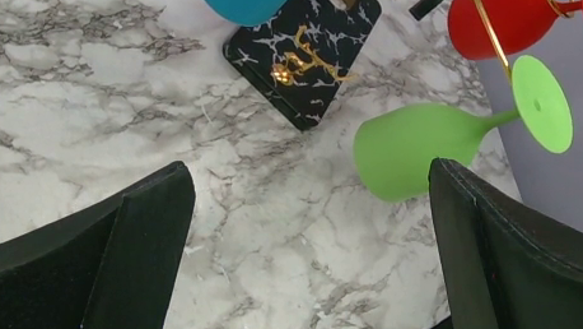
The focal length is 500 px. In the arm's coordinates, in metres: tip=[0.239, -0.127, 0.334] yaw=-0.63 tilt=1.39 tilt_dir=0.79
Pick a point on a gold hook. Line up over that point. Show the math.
Gold hook: at (285, 72)
Where the gripper would land: (44, 279)
Offset right in the picture ≈ 0.191 m
Offset up in the picture ≈ 0.239 m
Picture right, in the arm's axes = (cos(yaw), sin(yaw)) = (cos(-0.63), sin(-0.63)) = (0.808, -0.589)
Picture up, in the arm's axes = (-sin(yaw), cos(yaw)) = (0.589, 0.808)
Move = offset right × picture right + offset up × picture up = 0.191 × (0.808, -0.589) + 0.239 × (0.589, 0.808) = (0.295, 0.081) m
New position = tip + move = (0.239, -0.127) + (0.295, 0.081) = (0.534, -0.046) m
Length of the move = √(0.295² + 0.081²) = 0.306 m
Already lined up (within 0.02 m)? 0.306 ≥ 0.02, so no
